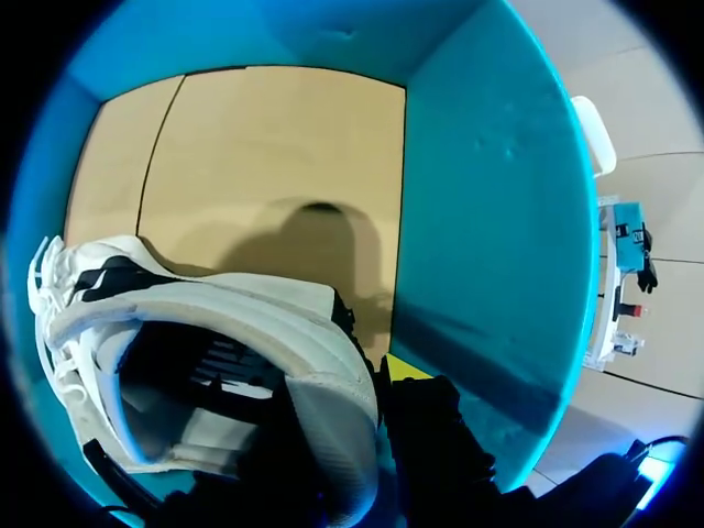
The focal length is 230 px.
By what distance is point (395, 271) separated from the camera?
17.0cm

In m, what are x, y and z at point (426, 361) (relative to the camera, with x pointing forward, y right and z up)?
(0.125, 0.035, -0.053)

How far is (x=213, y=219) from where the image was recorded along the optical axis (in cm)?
13.0

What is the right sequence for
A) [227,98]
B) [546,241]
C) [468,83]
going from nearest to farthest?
[546,241] < [468,83] < [227,98]

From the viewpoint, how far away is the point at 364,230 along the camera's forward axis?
0.16 metres

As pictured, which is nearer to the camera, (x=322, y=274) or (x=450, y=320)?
(x=450, y=320)

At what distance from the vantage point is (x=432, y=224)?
0.422 feet

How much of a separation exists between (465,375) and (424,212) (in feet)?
0.32

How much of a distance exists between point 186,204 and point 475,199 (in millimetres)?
180

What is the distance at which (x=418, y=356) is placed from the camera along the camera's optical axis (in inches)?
5.28

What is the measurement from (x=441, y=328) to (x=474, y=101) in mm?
122

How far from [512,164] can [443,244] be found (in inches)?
2.23

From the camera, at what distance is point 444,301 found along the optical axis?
0.376ft

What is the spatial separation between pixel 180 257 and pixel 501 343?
0.19 metres

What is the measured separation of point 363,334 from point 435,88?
18.7 cm

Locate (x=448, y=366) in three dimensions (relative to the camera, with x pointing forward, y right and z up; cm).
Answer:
(10.6, 4.1, -4.9)

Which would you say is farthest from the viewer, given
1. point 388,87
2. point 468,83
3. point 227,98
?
point 388,87

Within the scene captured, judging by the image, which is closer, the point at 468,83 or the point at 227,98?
the point at 468,83

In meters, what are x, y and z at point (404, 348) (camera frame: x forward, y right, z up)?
(0.152, 0.026, -0.053)

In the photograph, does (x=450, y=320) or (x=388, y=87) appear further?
(x=388, y=87)

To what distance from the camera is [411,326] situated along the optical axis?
5.67 inches

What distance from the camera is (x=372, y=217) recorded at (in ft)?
0.53

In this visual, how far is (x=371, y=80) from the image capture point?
0.503 ft
